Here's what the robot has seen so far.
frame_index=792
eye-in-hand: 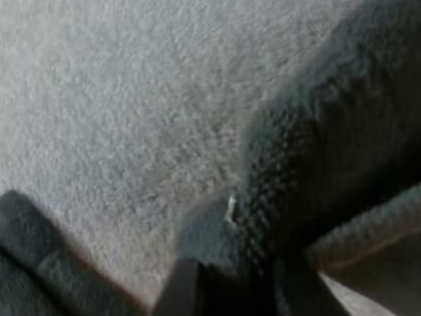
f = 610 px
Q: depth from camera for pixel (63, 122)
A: Along the camera's viewing axis, pixel (63, 122) is 0.354 metres out.
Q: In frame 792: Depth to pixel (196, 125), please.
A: From where the picture was taken, pixel (196, 125) is about 0.329 metres away.
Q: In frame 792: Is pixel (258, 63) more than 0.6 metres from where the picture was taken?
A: No.
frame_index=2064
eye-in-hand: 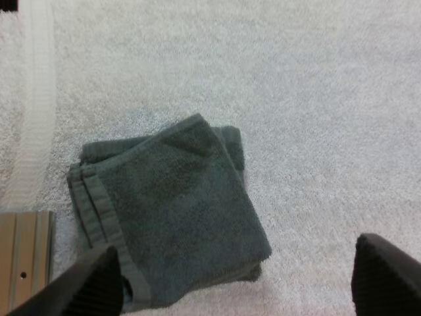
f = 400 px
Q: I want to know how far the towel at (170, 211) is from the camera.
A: The towel at (170, 211) has a depth from the camera of 0.356 metres.
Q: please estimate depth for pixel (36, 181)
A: Pixel (36, 181) is at a depth of 0.416 metres.
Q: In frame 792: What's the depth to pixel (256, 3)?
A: The camera sees pixel (256, 3) at a depth of 0.314 metres.
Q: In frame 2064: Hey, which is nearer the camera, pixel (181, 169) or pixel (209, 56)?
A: Looking at pixel (181, 169) and pixel (209, 56), the camera sits closer to pixel (181, 169).
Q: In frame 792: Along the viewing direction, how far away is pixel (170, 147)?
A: The camera is separated from pixel (170, 147) by 0.334 metres.
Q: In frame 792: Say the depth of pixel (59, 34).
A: Pixel (59, 34) sits 0.351 metres from the camera.
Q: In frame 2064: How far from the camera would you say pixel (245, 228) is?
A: By my estimate, pixel (245, 228) is 0.344 metres from the camera.
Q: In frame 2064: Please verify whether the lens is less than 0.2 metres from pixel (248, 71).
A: No.
